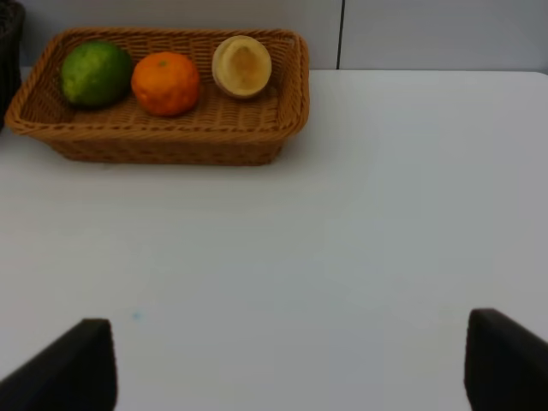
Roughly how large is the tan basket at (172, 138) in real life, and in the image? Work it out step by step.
Physical size ≈ 31.7 cm
Edges: (16, 94), (309, 98)
Size in the image = sqrt((309 - 16)^2 + (98 - 94)^2) = 293 px
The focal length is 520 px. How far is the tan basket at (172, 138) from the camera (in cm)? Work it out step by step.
Distance from the camera = focal length * physical size / size in the image = 520 * 31.7 / 293 = 56.3 cm
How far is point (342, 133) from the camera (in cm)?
64.0
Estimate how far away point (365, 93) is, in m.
0.699
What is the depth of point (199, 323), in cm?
44.8
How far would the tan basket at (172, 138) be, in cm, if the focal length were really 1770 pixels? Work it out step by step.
Distance from the camera = focal length * physical size / size in the image = 1770 * 31.7 / 293 = 191.5 cm
